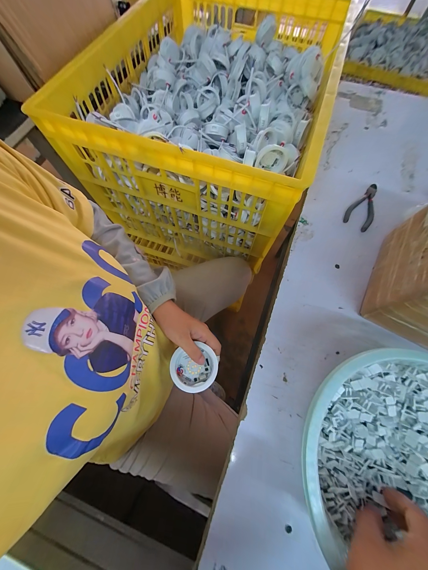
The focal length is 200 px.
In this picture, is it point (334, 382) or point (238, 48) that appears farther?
point (238, 48)

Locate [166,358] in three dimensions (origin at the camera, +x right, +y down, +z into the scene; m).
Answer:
(-0.084, 0.129, 0.354)

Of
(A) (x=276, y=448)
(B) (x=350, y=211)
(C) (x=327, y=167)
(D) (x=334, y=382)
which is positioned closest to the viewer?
(D) (x=334, y=382)

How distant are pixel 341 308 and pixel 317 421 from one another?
0.672 ft

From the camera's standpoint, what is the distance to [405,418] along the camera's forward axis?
0.229 meters

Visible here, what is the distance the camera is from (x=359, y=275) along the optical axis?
14.55 inches

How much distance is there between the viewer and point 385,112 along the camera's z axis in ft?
1.734

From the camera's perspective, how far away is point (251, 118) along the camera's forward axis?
0.553 metres

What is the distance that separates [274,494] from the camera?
0.872 feet

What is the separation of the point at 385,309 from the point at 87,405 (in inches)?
15.10

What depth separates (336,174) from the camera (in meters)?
0.454

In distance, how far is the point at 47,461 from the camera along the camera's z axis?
153 millimetres

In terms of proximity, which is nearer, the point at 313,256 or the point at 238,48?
the point at 313,256

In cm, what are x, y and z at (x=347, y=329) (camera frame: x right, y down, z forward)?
(22.4, 7.5, 33.5)

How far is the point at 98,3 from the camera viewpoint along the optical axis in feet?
1.957

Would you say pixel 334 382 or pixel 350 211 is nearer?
pixel 334 382

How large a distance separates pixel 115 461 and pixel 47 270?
43.8 cm

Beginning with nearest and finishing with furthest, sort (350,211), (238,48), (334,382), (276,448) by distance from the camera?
(334,382)
(276,448)
(350,211)
(238,48)

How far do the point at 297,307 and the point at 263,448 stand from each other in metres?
0.215

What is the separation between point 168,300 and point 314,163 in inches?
14.03

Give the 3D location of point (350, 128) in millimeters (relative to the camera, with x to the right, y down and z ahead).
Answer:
(351, -401, 512)

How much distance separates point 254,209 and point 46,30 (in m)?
0.677

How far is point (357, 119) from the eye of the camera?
0.522m
